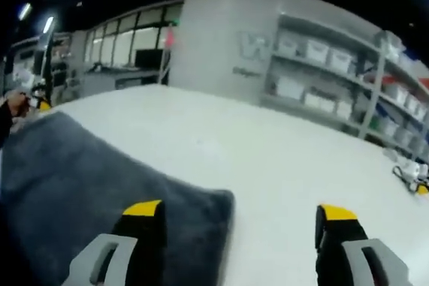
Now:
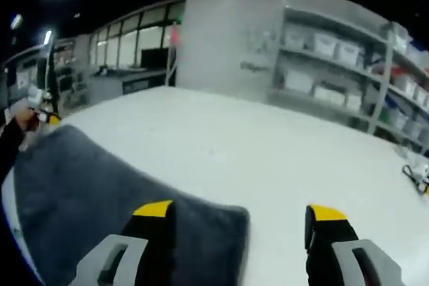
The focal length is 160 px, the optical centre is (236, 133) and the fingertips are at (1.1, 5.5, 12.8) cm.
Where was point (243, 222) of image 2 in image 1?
[227, 206]
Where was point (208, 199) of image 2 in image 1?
[194, 183]
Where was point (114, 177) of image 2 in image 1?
[103, 161]
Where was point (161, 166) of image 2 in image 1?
[151, 153]
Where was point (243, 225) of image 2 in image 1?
[227, 209]
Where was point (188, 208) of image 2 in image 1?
[174, 191]
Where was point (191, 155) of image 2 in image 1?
[180, 143]
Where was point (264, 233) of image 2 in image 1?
[250, 220]
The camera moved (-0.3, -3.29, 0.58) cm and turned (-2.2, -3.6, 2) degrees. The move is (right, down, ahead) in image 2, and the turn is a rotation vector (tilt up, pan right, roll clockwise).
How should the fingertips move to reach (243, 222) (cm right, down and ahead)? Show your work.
In image 1: (227, 206)
Lens distortion: too large to triangulate
Depth by eye ≈ 19.9 cm
Right of the camera ≈ 0.9 cm
Down from the camera ≈ 12.6 cm
From the fingertips = (right, down, depth) − fingertips = (0.9, 12.6, 19.9) − (1.1, 5.5, 12.8) = (-0.2, 7.1, 7.1) cm
Would the fingertips close on that exact spot? no
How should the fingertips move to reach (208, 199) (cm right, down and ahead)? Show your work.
In image 1: (194, 183)
Lens distortion: small
Corrected for the turn = (194, 183) rotated by (2.2, 3.6, -2) degrees = (207, 177)
Shift in y = 177 − 199 = -22 px
Pixels from centre = 177 − 133 = 44 px
Depth = (focal length × move down − pixels from centre × move ahead) / shift = (160 × (-3.29) − 44 × 0.58) / (-22) = (-526.4 − 25.52) / (-22) = -551.92 / (-22) = 25.1 cm
Right of the camera ≈ -4.7 cm
Down from the camera ≈ 11.2 cm
From the fingertips = (right, down, depth) − fingertips = (-4.7, 11.2, 25.1) − (1.1, 5.5, 12.8) = (-5.8, 5.7, 12.3) cm
Would the fingertips close on that exact spot? no
